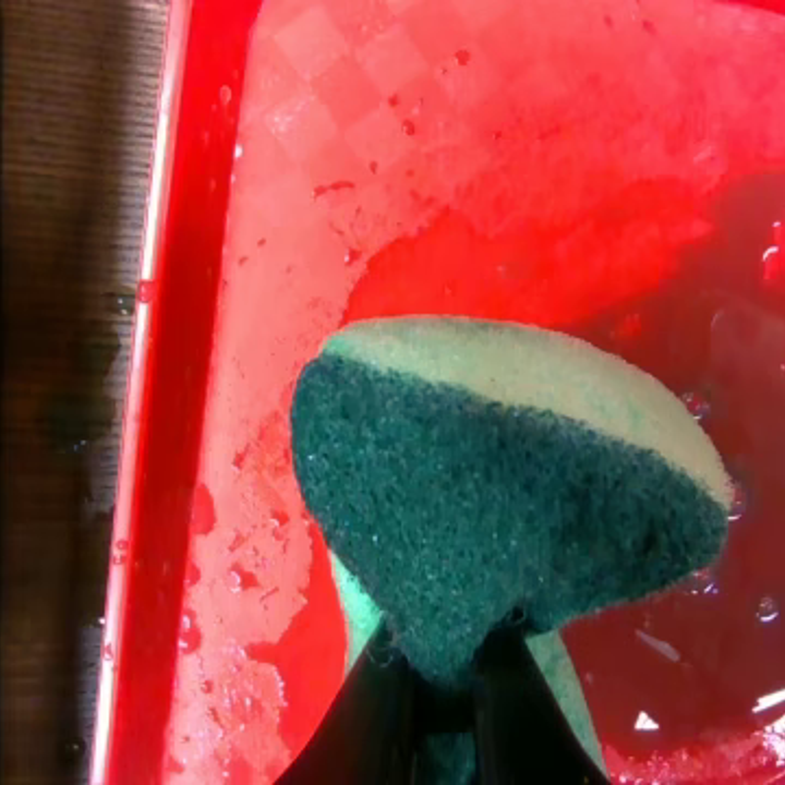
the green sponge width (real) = 4.9 cm
